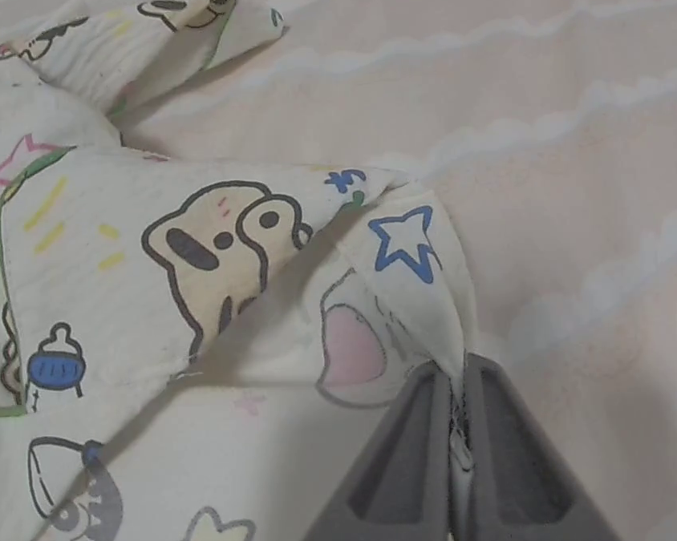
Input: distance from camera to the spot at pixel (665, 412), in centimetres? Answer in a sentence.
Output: The spot at pixel (665, 412) lies at roughly 10.6 centimetres from the camera.
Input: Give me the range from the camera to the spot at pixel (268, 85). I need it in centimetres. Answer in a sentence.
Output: The distance between the camera and the spot at pixel (268, 85) comes out to 18.2 centimetres.
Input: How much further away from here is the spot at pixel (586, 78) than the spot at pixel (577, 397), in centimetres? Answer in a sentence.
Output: The range offset of the spot at pixel (586, 78) beyond the spot at pixel (577, 397) is 6.0 centimetres.
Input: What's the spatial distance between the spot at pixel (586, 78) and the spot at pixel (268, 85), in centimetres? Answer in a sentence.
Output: The spot at pixel (268, 85) lies at a distance from the spot at pixel (586, 78) of about 16.4 centimetres.
